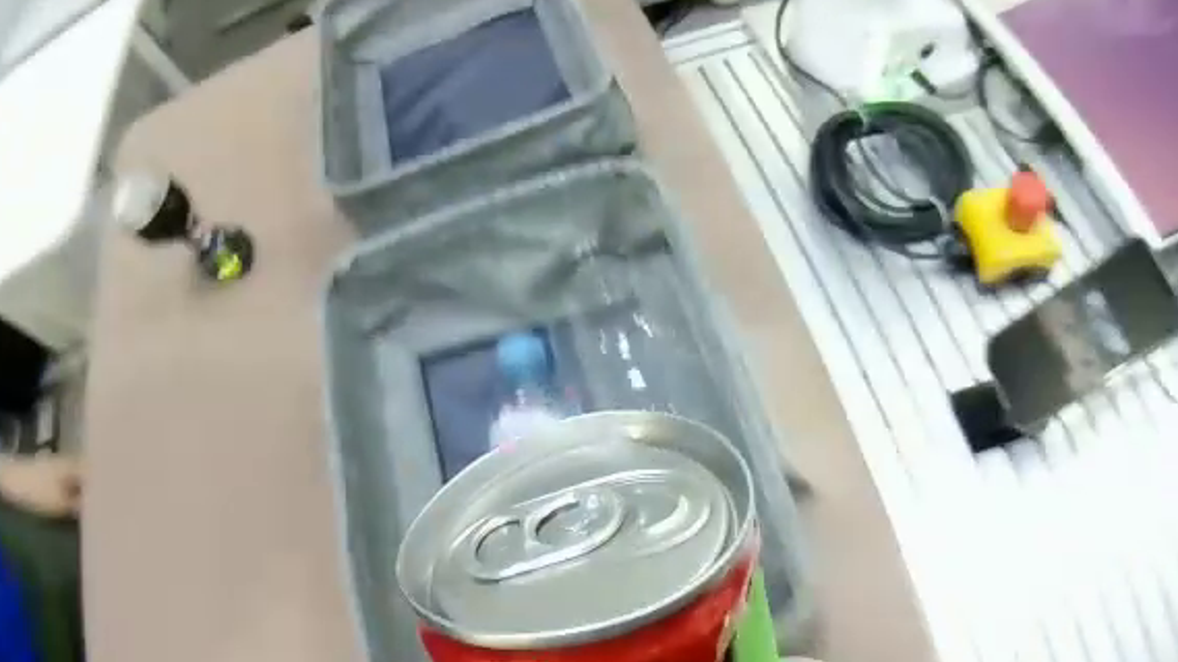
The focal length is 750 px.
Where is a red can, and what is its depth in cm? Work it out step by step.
Pixel: (576, 574)
Endpoints: (433, 658), (753, 532)
Apparent size = sqrt((753 - 433)^2 + (658 - 532)^2) = 344 px
Actual size: about 4.8 cm
Depth = focal length * actual size / apparent size = 750 * 4.8 / 344 = 10.5 cm
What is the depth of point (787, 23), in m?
0.708
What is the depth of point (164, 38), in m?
2.572
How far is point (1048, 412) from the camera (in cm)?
44.2
